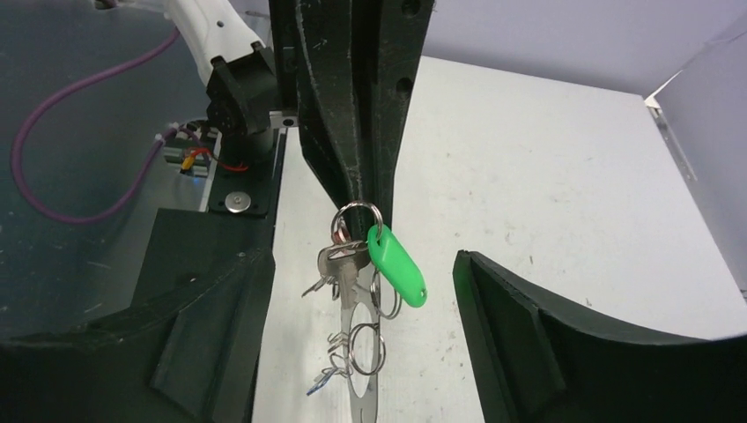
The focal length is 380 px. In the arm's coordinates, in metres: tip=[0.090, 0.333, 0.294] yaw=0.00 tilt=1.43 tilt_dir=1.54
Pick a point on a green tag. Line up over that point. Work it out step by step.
Green tag: at (395, 264)
Going straight down, the gripper lands at: (353, 279)
Offset right in the image ≈ 0.017 m
Offset up in the image ≈ 0.005 m
Image right, in the arm's axes = (cos(yaw), sin(yaw)) = (cos(0.00), sin(0.00)) = (1.000, 0.000)
Image up, in the arm's axes = (-sin(yaw), cos(yaw)) = (0.000, 1.000)
Move = offset right × image right + offset up × image up = 0.017 × (1.000, 0.000) + 0.005 × (0.000, 1.000) = (0.017, 0.005) m
New position = tip + move = (0.090, 0.333) + (0.017, 0.005) = (0.107, 0.338) m
Length of the move = √(0.017² + 0.005²) = 0.018 m
Lined up to begin with (within 0.02 m)? 0.018 < 0.02, so yes
